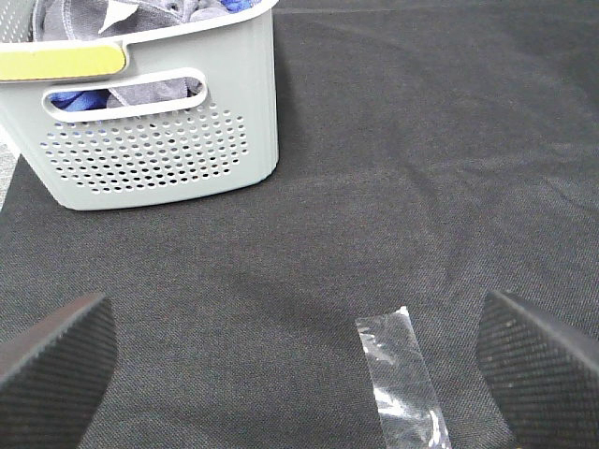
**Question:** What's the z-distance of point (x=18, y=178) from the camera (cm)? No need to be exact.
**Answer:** 49

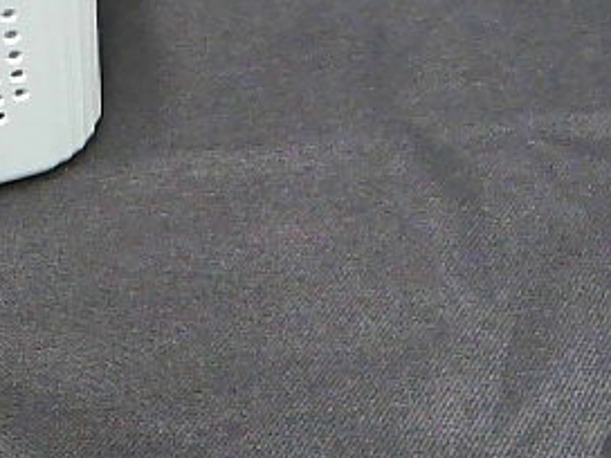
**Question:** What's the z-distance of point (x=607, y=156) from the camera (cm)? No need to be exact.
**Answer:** 50

